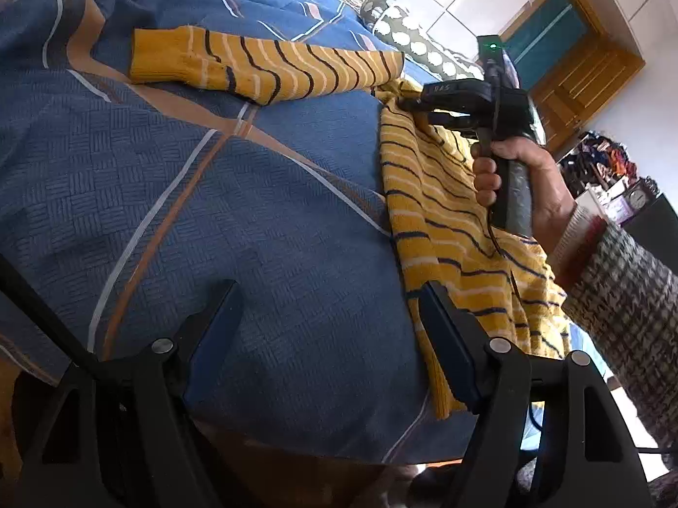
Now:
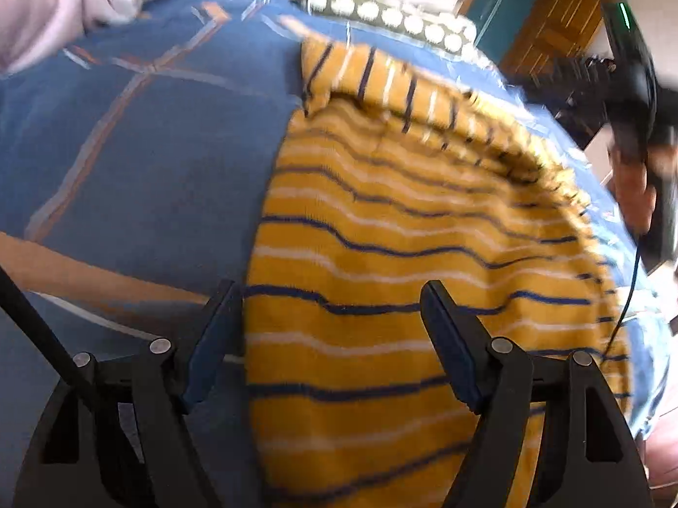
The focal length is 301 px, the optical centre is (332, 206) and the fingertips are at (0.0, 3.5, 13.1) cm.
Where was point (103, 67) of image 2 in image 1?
[251, 23]
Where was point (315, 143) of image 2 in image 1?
[404, 133]
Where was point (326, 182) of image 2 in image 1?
[414, 156]
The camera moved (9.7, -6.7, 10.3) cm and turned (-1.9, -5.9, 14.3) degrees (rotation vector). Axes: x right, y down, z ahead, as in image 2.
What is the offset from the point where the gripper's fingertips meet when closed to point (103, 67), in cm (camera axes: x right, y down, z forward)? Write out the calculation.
Same point in image 1: (251, 23)
Lens distortion: too large to triangulate
Depth by eye ≈ 18.9 cm
Right of the camera ≈ -20.5 cm
Down from the camera ≈ -12.5 cm
Offset = (right, down, depth) - fingertips = (-20.5, -12.5, 18.9) - (0.0, 3.5, 13.1) = (-20.5, -16.0, 5.8) cm
Would closing now pinch that exact spot? no
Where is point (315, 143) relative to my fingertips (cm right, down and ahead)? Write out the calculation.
Same point in image 1: (404, 133)
Lens distortion: small
Without the rotation = (404, 133) rotated by (1.9, 5.9, -14.3) degrees = (416, 100)
Shift in x = 416 - 315 = 101 px
Pixels from centre = 416 - 332 = 84 px
Depth = (focal length · move right - pixels from centre · move ahead) / shift = (301 · 9.7 - 84 · 10.3) / 101 = (2919.7 - 865.2) / 101 = 2054.5 / 101 = 20.3 cm
Right of the camera = (x - centre x) · depth / focal length = (315 - 332) · 20.3 / 301 = -1.1 cm
Down from the camera = (y - centre y) · depth / focal length = (143 - 206) · 20.3 / 301 = -4.2 cm
Offset = (right, down, depth) - fingertips = (-1.1, -4.2, 20.3) - (0.0, 3.5, 13.1) = (-1.1, -7.7, 7.2) cm
Would closing now pinch that exact spot? no
